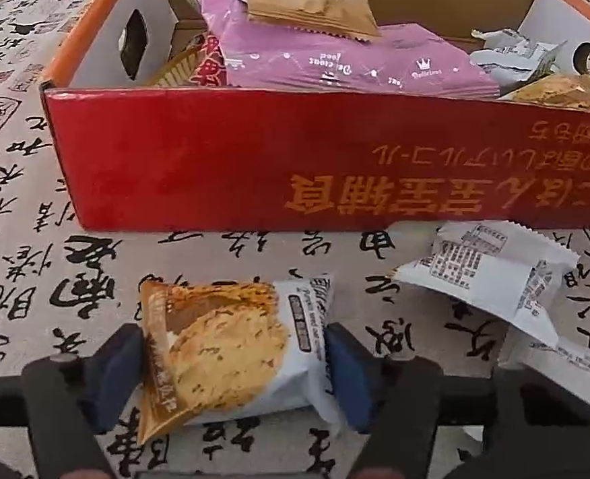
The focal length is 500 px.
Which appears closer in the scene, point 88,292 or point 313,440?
point 313,440

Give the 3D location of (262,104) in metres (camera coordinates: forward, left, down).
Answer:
(0.159, 0.010, -0.044)

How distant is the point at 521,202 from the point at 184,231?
0.148 meters

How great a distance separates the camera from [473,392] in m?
0.096

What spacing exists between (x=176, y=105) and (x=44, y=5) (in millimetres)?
366

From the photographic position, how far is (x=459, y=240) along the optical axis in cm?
20.2

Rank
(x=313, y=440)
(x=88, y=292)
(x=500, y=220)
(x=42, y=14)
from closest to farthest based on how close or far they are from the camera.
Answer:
(x=313, y=440) < (x=88, y=292) < (x=500, y=220) < (x=42, y=14)

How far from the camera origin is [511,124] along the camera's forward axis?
174 mm

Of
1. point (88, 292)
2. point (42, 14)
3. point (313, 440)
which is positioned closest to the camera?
point (313, 440)

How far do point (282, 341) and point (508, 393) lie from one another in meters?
0.073

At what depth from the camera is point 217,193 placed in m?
0.190

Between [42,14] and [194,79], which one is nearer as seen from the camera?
[194,79]

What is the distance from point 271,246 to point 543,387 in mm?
136

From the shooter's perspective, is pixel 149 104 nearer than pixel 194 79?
Yes

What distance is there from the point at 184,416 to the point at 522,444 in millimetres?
91

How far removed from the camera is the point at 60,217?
206 millimetres

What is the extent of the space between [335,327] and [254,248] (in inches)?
2.64

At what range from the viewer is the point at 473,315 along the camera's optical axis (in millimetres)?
188

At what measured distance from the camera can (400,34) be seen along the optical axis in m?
0.266

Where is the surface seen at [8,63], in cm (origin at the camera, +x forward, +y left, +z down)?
(31.4, 21.1, -13.0)

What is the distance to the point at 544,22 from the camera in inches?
13.59

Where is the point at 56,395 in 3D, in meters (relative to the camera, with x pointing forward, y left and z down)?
(0.080, 0.042, 0.029)

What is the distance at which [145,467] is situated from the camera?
0.136 meters
